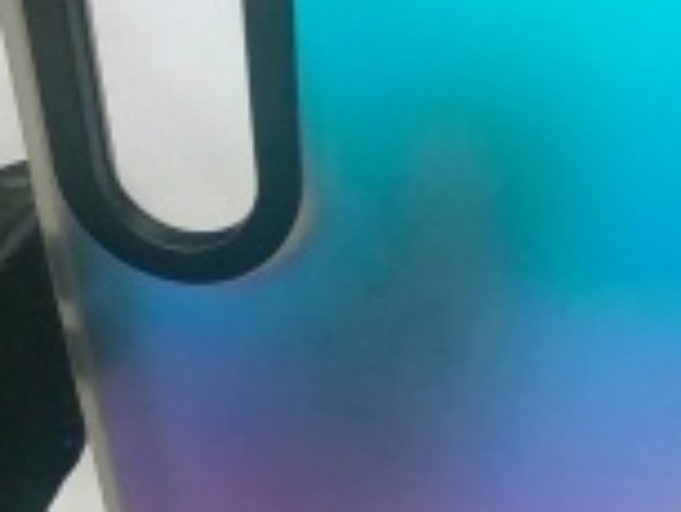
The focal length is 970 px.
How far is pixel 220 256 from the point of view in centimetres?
7.6

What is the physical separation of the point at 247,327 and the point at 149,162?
34.2cm

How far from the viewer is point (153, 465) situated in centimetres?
8.7

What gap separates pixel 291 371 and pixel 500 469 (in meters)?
0.02

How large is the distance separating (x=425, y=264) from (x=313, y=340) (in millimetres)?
11

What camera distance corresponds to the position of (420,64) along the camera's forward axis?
66mm

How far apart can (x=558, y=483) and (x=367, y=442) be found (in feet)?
0.06

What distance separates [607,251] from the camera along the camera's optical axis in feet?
0.24

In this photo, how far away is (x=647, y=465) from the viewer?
82 mm

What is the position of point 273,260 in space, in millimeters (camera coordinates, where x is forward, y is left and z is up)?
(75, 5, 0)

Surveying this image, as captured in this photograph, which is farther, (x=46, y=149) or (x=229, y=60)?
(x=229, y=60)

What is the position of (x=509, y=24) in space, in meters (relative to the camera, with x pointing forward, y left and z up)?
(0.064, -0.011, 0.016)

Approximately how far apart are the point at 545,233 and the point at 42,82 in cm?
3.8

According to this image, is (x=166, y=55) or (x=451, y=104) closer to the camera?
(x=451, y=104)

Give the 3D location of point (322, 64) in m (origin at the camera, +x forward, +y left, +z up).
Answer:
(0.067, 0.001, 0.013)

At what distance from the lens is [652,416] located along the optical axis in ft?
0.26

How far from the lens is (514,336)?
0.251ft

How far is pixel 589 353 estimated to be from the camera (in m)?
0.08

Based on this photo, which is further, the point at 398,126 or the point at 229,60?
the point at 229,60

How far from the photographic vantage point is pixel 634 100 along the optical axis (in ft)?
0.22
